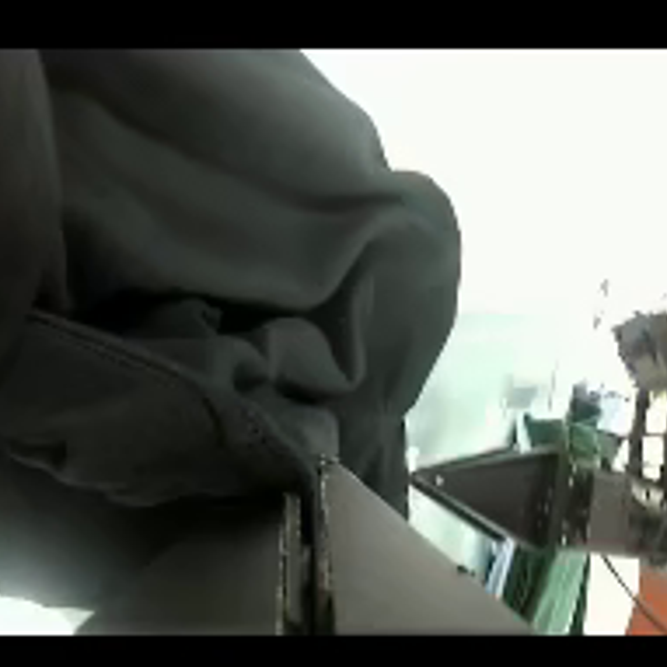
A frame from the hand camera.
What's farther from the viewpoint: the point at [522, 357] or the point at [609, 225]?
The point at [609, 225]
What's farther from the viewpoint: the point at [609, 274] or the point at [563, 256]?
The point at [609, 274]
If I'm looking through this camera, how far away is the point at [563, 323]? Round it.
About 0.80 m
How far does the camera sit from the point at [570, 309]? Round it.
About 0.82 m
